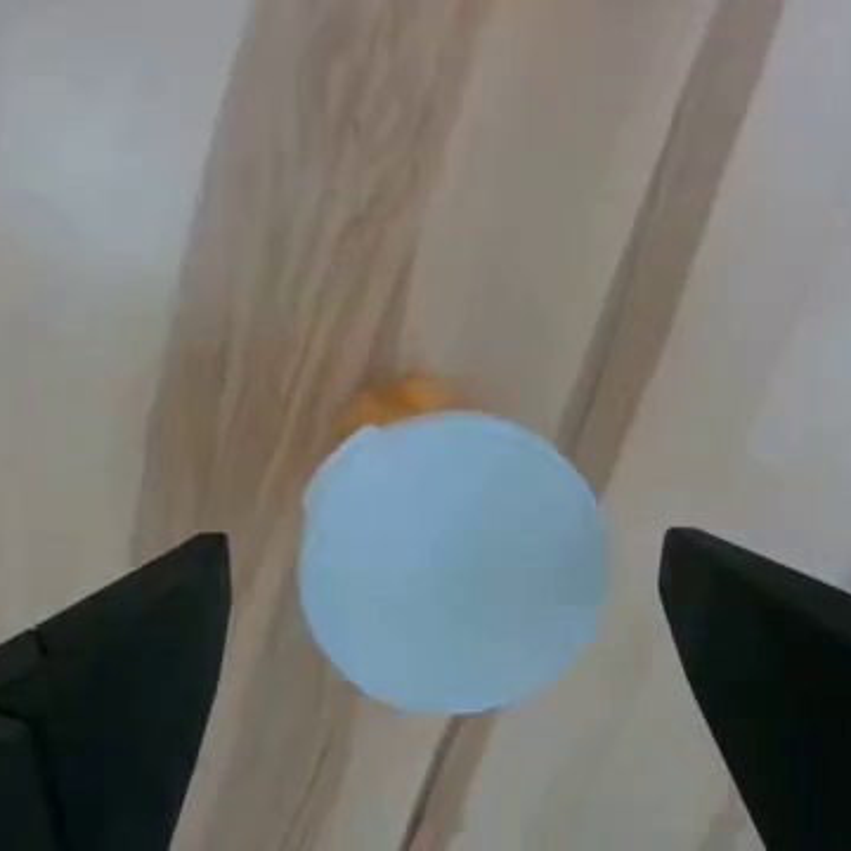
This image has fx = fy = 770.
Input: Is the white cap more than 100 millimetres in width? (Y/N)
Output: N.
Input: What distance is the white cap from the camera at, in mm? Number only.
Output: 114
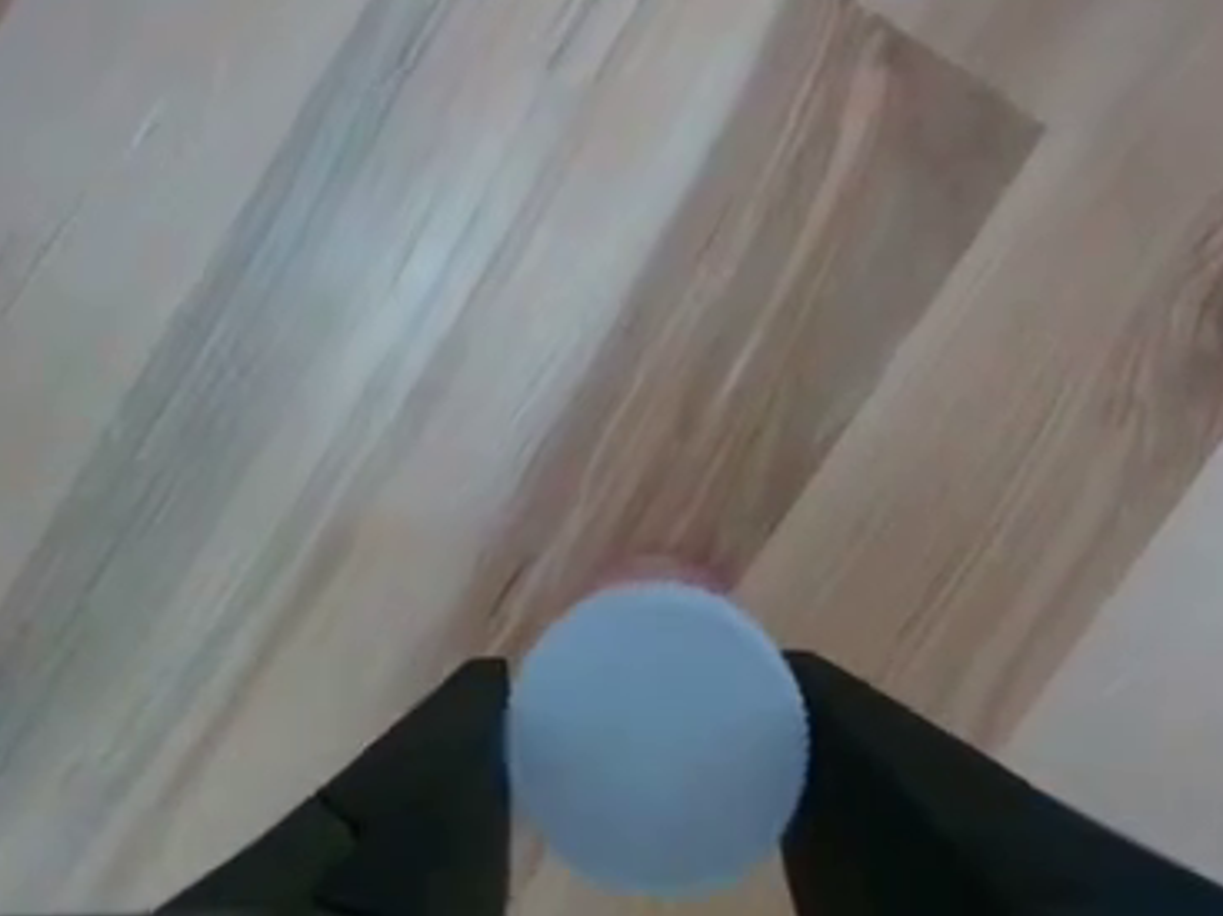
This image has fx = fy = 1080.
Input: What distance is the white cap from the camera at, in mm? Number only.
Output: 94
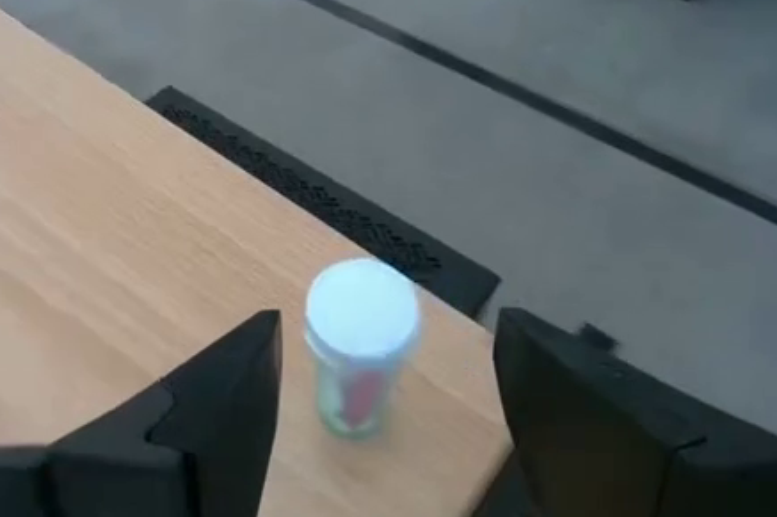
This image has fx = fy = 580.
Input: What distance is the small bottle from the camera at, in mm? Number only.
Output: 131
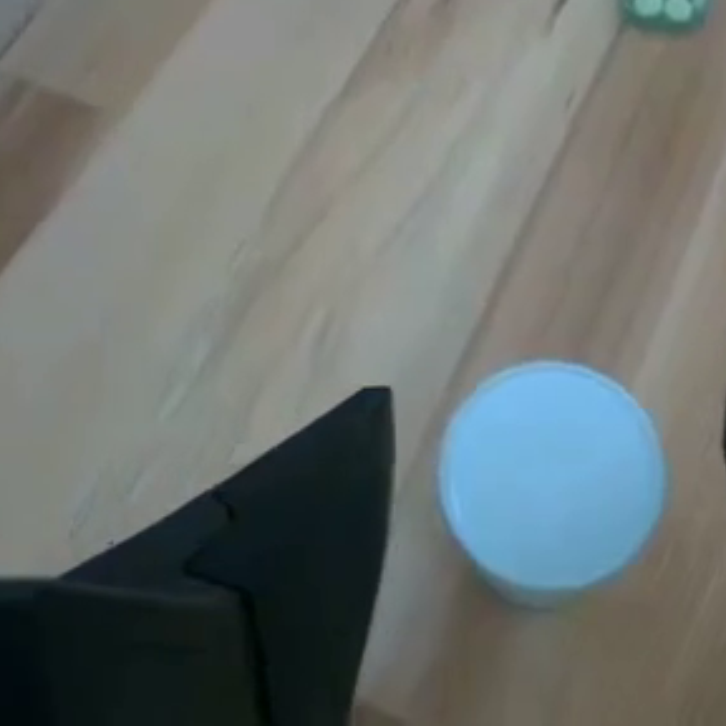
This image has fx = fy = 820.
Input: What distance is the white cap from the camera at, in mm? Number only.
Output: 93
